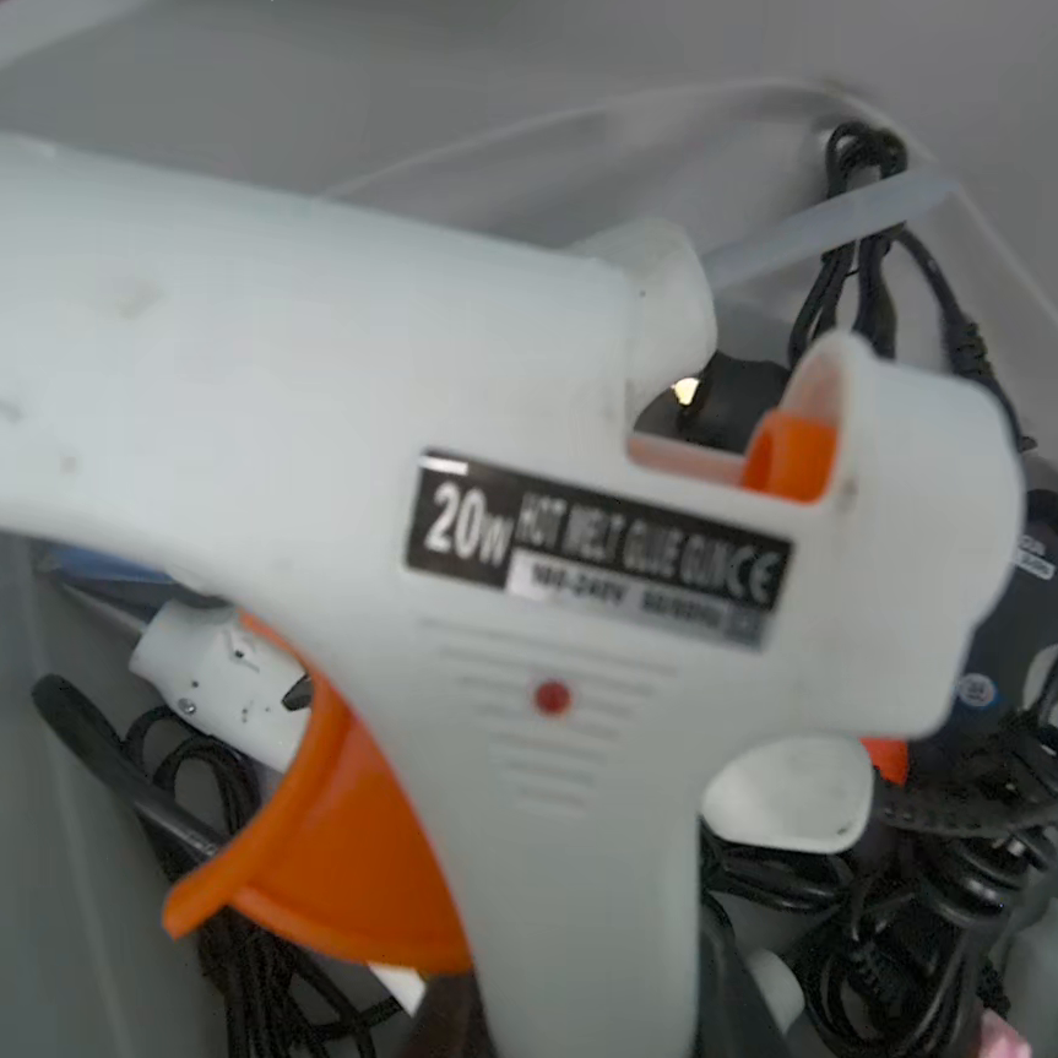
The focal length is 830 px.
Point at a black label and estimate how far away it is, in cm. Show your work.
Position in the image: (552, 542)
Endpoints: (413, 508), (778, 597)
Span in pixels = sqrt((778 - 413)^2 + (597 - 508)^2) = 376 px
True span: about 2.9 cm
Distance = focal length * true span / span in pixels = 830 * 2.9 / 376 = 6.4 cm
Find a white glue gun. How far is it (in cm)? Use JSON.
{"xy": [299, 399], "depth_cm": 6.2}
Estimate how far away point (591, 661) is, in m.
0.065
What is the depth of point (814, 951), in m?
0.234
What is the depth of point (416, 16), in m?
0.181
